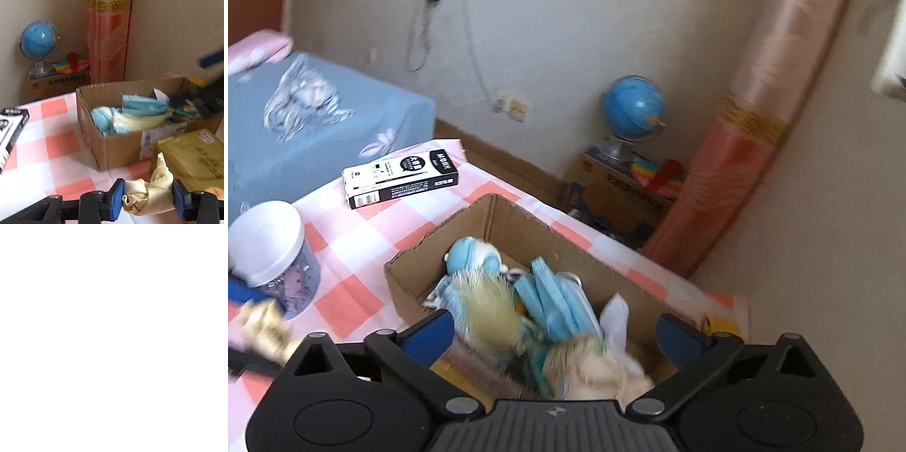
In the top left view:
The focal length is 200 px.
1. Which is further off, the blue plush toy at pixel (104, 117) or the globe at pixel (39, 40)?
I'd go with the globe.
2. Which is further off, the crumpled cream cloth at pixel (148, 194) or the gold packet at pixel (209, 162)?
I'd go with the gold packet.
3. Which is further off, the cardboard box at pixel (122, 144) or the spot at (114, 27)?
I'd go with the spot at (114, 27).
